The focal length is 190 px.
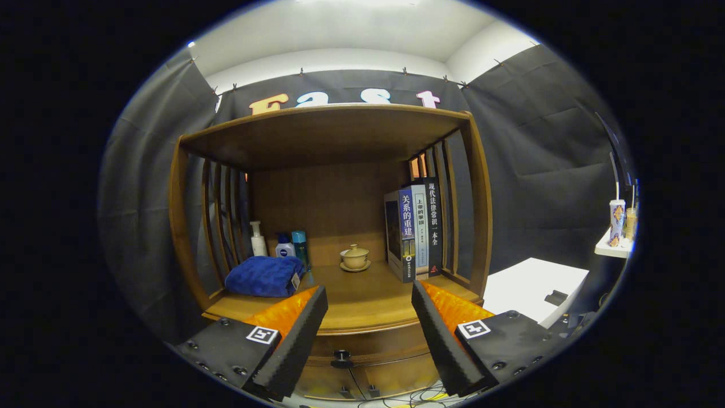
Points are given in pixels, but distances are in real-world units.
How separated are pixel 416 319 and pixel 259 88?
1.551 meters

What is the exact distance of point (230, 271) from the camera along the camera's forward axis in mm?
357

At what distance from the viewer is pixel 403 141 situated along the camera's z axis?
42.1 cm

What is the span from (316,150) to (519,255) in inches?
54.78

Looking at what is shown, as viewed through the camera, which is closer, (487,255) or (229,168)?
(487,255)

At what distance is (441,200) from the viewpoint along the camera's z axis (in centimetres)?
41.7

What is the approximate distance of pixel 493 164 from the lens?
1.002 metres

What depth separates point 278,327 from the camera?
0.241ft

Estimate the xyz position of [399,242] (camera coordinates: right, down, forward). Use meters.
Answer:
(0.085, 0.101, 0.416)

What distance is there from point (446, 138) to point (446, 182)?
0.402 ft

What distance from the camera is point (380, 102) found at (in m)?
1.038

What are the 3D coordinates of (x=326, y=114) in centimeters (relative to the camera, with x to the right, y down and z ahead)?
(-5.8, -16.3, 26.3)

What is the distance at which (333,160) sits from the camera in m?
0.546

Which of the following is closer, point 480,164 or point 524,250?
point 480,164

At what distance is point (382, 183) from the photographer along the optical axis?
24.38 inches

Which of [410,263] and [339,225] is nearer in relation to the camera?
[410,263]

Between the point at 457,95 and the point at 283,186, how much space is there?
1.601 meters
